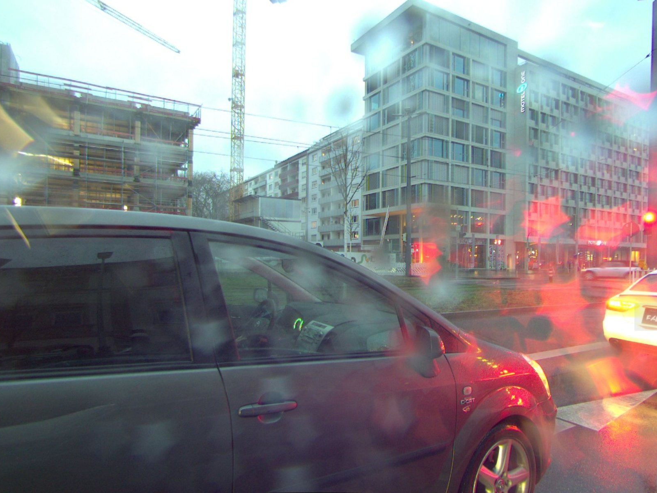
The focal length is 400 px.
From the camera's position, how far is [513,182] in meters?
65.3

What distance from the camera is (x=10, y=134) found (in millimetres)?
37209

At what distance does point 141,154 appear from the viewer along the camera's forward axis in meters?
44.8

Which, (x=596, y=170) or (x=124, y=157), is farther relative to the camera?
(x=596, y=170)

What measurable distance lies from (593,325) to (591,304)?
0.29 meters

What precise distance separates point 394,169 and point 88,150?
40.0 metres

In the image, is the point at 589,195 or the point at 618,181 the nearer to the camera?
the point at 589,195

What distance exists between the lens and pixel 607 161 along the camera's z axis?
3074 inches

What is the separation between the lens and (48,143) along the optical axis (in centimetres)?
3632

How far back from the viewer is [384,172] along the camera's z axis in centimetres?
6284

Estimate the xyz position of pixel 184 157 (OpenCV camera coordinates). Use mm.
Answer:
(-15512, -9159, 43034)

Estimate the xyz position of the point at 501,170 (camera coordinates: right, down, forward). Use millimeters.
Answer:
(27167, -11466, 64710)

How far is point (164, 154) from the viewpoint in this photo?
146 feet

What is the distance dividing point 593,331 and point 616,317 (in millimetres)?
339

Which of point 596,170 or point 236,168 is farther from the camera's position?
point 596,170

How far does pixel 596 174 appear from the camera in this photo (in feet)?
252

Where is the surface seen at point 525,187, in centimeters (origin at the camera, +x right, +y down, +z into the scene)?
(3071, -874, 6428)

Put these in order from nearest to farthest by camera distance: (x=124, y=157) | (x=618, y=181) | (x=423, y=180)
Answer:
(x=124, y=157) → (x=423, y=180) → (x=618, y=181)

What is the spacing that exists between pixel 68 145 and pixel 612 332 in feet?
158

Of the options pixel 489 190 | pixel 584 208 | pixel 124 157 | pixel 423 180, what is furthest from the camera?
pixel 584 208

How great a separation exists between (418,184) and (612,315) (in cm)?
5201

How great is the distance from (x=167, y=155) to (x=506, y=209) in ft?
166

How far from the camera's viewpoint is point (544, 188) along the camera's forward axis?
67.4 meters
